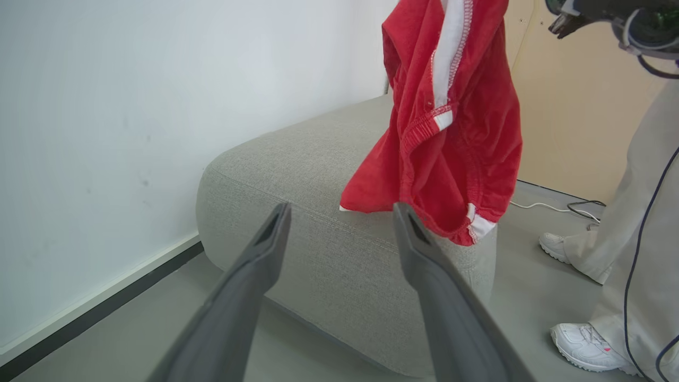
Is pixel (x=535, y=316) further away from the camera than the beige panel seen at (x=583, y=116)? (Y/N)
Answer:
N
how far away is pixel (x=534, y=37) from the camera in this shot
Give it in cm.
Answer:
114.6 centimeters
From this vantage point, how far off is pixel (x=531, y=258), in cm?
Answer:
87.4 centimeters
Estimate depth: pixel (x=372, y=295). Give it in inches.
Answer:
14.9 inches
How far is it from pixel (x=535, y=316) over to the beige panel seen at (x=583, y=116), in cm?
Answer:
105.8 centimeters
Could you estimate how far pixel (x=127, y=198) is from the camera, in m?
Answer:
0.494 meters
